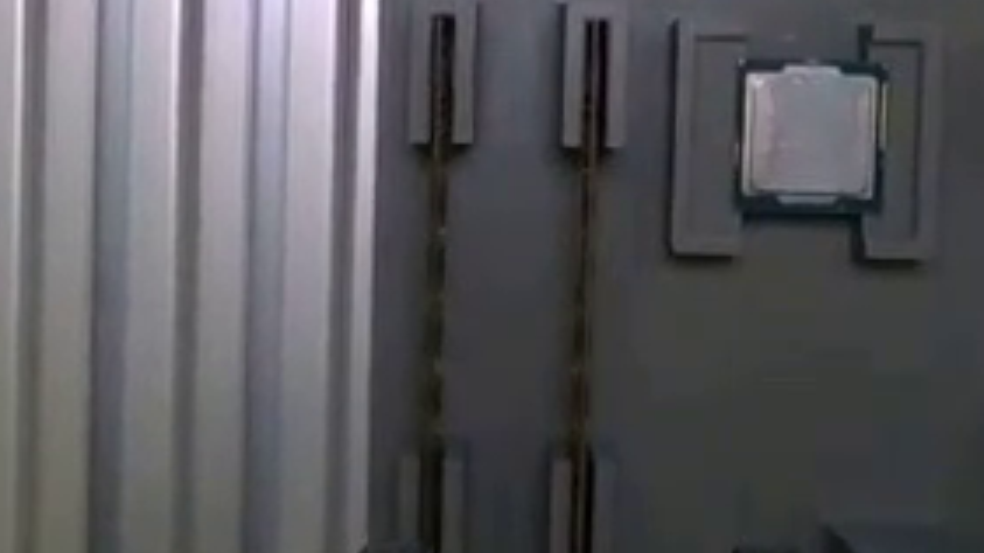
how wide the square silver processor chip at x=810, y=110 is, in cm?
About 3.3 cm across.
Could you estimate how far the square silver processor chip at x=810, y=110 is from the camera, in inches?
It's roughly 13.2 in from the lens.
